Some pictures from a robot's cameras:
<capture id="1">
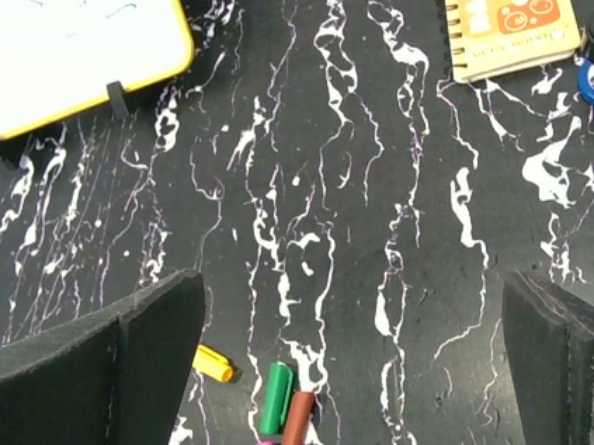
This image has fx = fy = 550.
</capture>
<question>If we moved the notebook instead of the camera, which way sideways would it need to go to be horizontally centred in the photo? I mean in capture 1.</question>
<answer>left</answer>
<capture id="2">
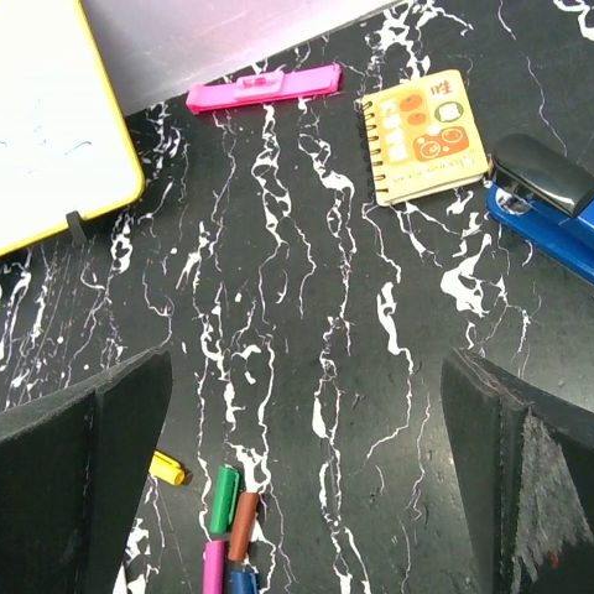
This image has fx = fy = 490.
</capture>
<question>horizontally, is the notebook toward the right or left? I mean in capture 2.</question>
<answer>right</answer>
